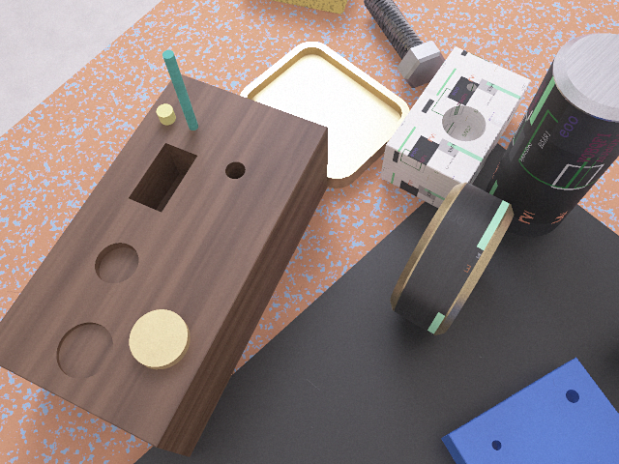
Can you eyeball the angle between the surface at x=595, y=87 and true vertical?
90 degrees
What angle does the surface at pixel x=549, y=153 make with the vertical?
0 degrees
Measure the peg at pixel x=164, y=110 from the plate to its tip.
8 mm
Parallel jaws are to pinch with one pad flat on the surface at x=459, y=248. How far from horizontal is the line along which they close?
72 degrees
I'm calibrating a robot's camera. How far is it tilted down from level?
65 degrees
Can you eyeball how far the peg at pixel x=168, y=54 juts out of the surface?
60 mm
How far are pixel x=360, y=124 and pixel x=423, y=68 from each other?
62 mm
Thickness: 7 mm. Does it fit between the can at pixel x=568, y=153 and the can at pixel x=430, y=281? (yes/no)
yes
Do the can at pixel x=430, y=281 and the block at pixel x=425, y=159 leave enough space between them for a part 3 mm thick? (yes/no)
yes
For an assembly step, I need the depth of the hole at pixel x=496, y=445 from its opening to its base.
8 mm
